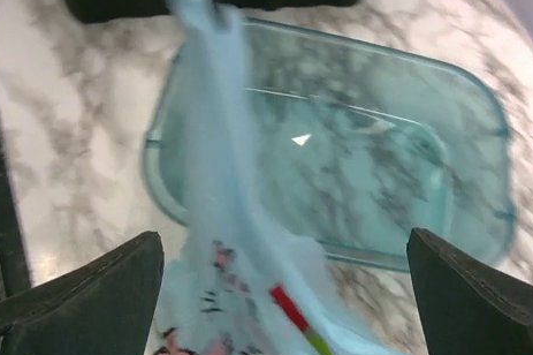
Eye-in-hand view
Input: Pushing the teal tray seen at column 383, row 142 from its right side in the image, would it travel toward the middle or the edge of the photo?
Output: The middle
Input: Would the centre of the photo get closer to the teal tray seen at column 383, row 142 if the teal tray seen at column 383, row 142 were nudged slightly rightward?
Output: No
